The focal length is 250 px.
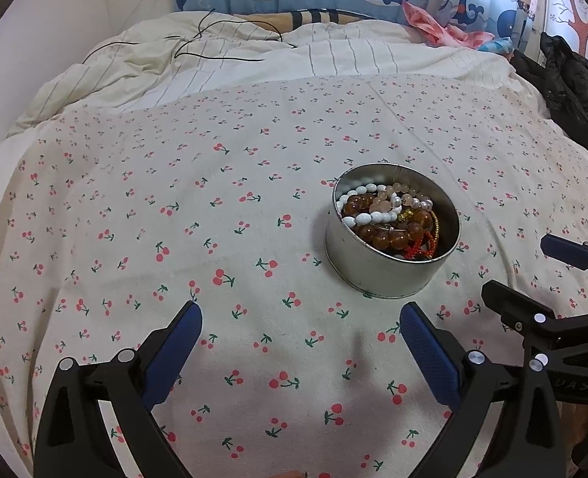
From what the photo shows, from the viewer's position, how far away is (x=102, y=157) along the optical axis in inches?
11.94

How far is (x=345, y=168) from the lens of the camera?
24.9 centimetres

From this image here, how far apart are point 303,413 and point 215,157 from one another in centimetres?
25.3

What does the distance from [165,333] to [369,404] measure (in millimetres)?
123

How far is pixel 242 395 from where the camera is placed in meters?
0.130

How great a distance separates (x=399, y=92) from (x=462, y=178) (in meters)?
0.234

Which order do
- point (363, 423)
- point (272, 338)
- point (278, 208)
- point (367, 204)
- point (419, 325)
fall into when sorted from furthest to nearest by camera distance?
point (278, 208)
point (367, 204)
point (272, 338)
point (363, 423)
point (419, 325)

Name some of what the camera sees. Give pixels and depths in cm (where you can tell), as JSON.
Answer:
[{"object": "sheet", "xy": [180, 215], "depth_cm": 21.1}, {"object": "round silver tin", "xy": [385, 273], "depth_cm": 14.5}, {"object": "black cable", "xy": [221, 58]}, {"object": "rumpled striped duvet", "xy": [260, 63], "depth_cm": 46.4}]

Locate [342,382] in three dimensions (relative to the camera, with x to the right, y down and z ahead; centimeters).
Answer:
(3.0, 8.9, 13.4)

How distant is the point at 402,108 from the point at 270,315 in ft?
1.195

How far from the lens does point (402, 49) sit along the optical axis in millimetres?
482

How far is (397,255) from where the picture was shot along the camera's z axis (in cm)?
15.3

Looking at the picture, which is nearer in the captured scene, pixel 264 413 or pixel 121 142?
pixel 264 413

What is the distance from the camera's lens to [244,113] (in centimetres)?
32.2

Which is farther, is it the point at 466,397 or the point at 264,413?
the point at 264,413

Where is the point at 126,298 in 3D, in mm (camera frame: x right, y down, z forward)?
(-144, 51, 173)

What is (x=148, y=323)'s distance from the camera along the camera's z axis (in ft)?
0.535

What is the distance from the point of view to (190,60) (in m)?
0.520
